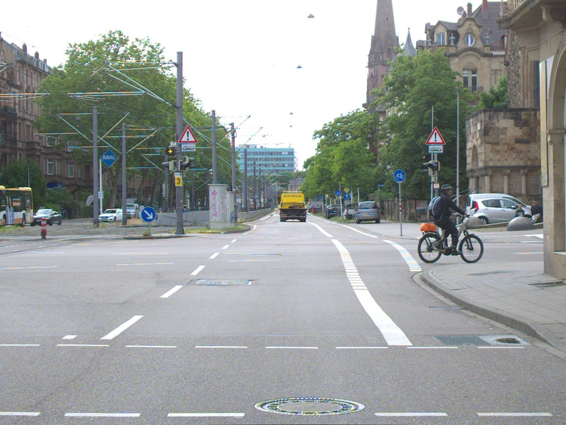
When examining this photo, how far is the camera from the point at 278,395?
9200 millimetres

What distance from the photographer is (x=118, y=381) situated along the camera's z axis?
32.2 ft

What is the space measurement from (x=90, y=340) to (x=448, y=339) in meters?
3.85

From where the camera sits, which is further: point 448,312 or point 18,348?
point 448,312

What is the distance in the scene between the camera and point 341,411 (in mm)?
8564

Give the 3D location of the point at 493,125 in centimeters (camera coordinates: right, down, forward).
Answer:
(1249, -511, 7174)

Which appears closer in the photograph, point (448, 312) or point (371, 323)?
point (371, 323)

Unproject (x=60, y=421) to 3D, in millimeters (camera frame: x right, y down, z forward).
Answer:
(-1479, 1376, 8083)

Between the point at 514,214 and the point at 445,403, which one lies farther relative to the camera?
the point at 514,214

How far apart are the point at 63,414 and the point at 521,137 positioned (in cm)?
6538

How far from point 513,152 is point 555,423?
6486cm

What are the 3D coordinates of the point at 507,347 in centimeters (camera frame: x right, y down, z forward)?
(229, 137, 1233)

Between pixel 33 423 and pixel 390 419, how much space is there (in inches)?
93.2

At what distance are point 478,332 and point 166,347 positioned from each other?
385 cm

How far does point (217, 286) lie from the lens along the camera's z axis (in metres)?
21.7

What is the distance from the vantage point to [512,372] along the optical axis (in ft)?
34.7

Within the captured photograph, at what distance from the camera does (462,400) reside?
899 cm

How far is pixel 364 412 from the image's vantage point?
27.8 ft

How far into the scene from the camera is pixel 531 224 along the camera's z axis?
5476 centimetres

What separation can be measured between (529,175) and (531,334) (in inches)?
2341

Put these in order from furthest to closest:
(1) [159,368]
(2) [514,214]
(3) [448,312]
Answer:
(2) [514,214] > (3) [448,312] > (1) [159,368]

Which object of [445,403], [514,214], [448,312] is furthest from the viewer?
[514,214]

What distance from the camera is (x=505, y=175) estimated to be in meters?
72.1
